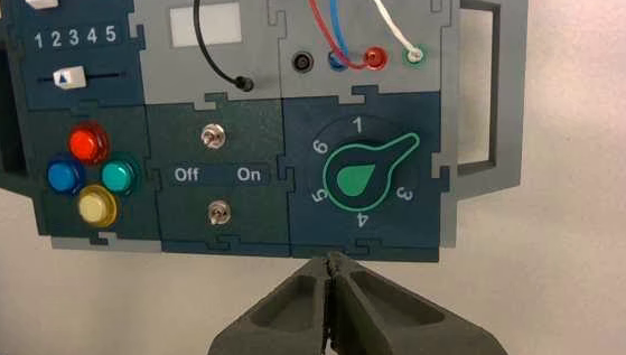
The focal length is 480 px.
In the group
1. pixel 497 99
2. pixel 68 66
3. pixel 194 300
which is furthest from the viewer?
pixel 194 300

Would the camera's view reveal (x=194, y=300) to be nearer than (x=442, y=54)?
No

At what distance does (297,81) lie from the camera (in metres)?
0.30

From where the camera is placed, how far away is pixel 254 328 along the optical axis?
8.6 centimetres

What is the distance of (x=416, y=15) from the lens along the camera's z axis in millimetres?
282

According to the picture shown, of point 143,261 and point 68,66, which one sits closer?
point 68,66

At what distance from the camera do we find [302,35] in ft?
0.98

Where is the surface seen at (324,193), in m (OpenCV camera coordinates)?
(0.007, 0.010, 0.315)

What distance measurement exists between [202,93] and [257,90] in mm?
39

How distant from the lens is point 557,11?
1.122 ft

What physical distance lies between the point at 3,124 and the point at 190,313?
232 mm

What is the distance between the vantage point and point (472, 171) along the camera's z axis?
29.8 centimetres

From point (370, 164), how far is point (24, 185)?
27.4 centimetres

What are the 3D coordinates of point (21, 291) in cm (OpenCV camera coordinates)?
(-31.3, 12.3, 49.9)

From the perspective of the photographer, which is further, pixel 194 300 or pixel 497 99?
pixel 194 300

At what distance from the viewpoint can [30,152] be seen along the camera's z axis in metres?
0.36

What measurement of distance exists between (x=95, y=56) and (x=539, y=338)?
40.6 cm

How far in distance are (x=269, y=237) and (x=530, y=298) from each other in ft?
0.72

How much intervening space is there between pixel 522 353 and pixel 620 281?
95 millimetres

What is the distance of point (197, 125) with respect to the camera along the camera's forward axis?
326mm

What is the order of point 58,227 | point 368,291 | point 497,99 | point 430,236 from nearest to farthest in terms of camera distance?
point 368,291 → point 497,99 → point 430,236 → point 58,227

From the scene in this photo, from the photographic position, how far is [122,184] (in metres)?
0.34

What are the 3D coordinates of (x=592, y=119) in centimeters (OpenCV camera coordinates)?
(20.4, -4.2, 35.1)
